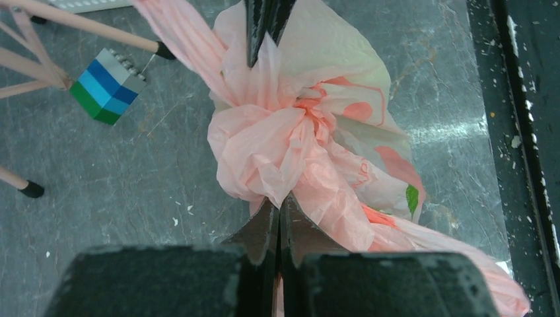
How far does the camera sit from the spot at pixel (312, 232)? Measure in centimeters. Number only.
8.9

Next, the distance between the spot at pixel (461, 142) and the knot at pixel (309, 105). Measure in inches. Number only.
8.1

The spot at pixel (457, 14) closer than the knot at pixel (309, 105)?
nope

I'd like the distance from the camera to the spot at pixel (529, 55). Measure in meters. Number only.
0.279

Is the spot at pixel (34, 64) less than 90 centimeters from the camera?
yep

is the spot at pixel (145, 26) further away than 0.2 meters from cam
yep

